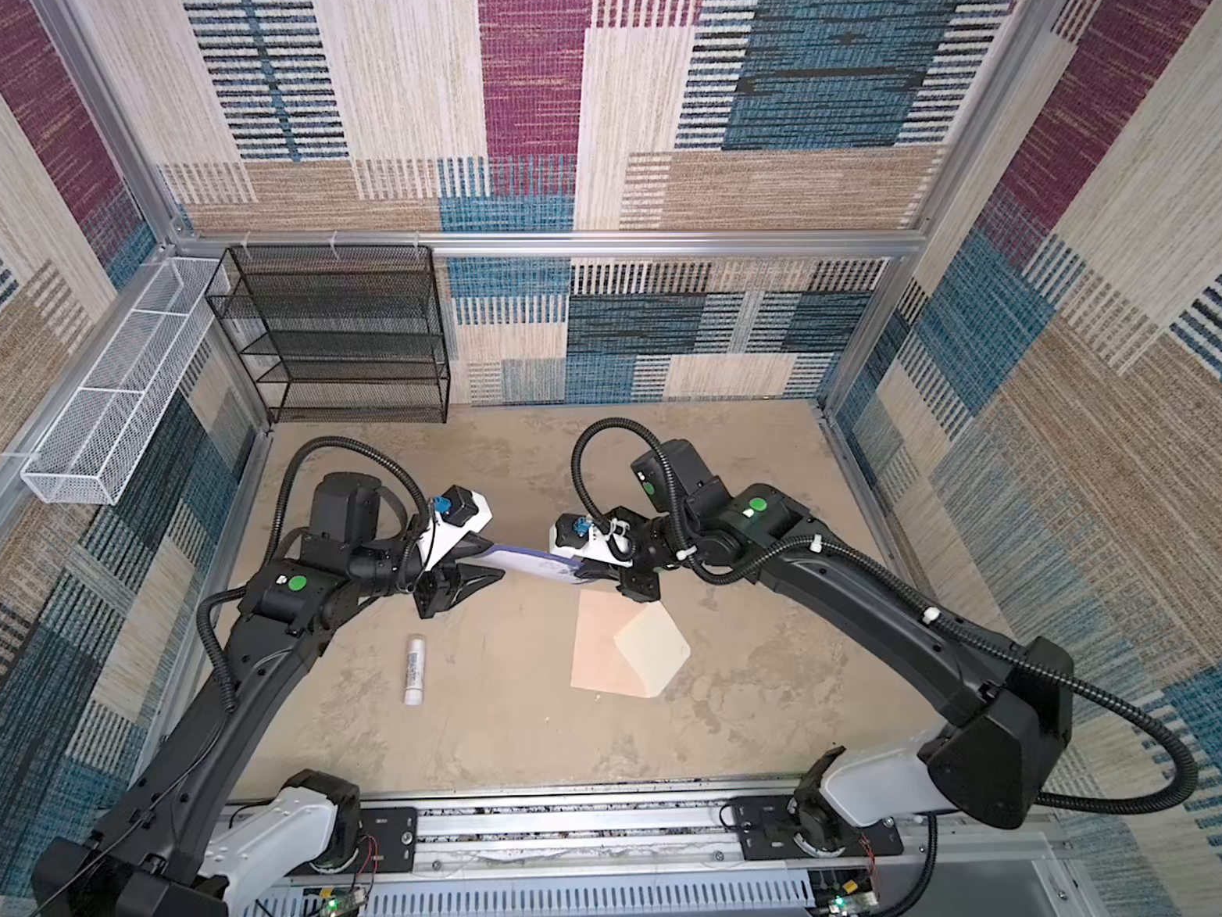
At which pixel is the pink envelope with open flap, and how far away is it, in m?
(630, 646), 0.912 m
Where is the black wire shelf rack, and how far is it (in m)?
(330, 331), 1.116 m
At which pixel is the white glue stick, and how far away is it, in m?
(416, 646), 0.897 m
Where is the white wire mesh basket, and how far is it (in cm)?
(160, 332), 87.2 cm
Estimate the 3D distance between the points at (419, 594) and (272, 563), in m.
0.17
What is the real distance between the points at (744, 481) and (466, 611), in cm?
57.3
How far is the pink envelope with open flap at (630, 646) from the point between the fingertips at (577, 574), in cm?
23.8
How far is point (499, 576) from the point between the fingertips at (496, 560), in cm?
2.4
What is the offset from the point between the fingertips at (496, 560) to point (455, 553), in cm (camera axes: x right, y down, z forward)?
-4.8, -0.7, 0.0
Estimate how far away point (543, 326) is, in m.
1.12
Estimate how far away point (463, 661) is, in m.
0.90
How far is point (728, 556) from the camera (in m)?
0.54
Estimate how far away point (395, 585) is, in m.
0.61
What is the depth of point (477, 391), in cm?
123.2
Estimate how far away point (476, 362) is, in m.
1.18
